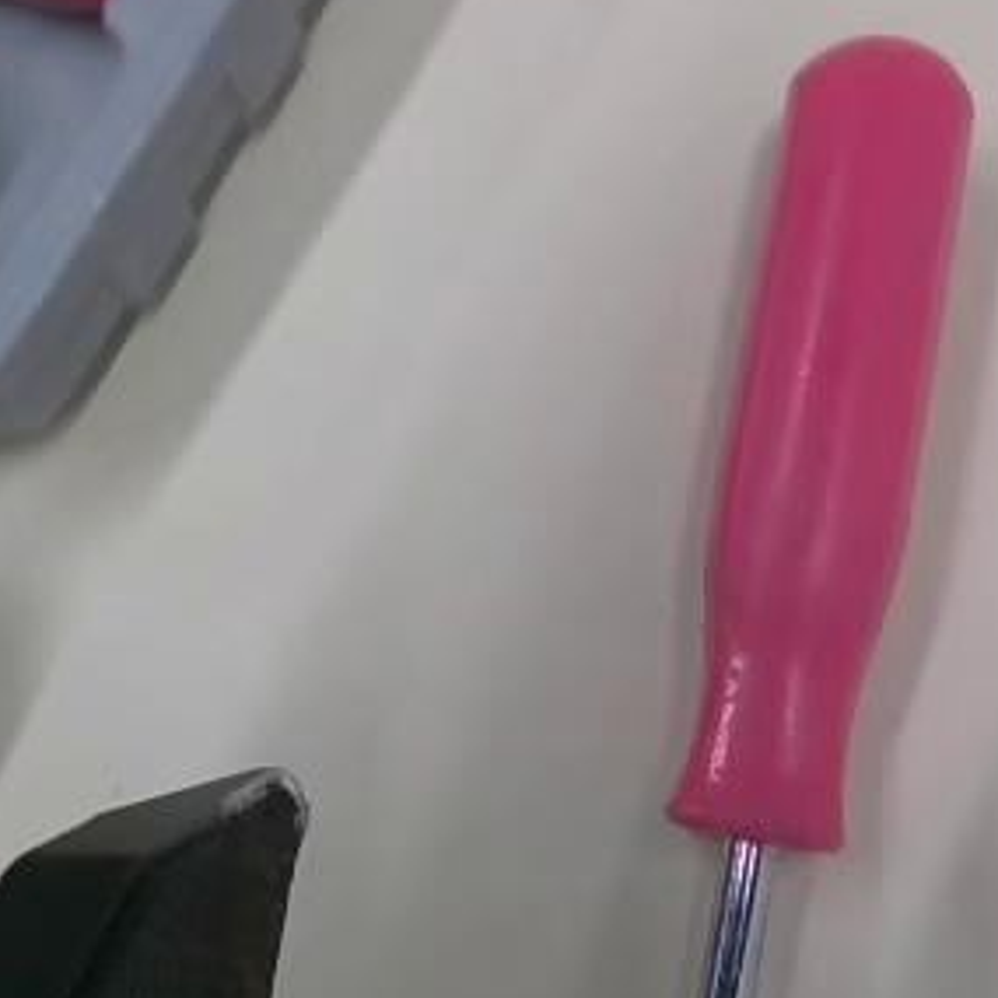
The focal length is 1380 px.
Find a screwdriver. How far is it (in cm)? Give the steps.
Pixel: (842, 348)
Edges: (687, 766), (842, 794)
Apparent span = sqrt((842 - 687)^2 + (794 - 766)^2) = 158 px
True span ≈ 1.6 cm
Depth = focal length * true span / apparent span = 1380 * 1.6 / 158 = 14.0 cm
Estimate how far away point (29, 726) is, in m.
0.154
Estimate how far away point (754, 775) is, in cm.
13.7
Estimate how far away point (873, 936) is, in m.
0.146
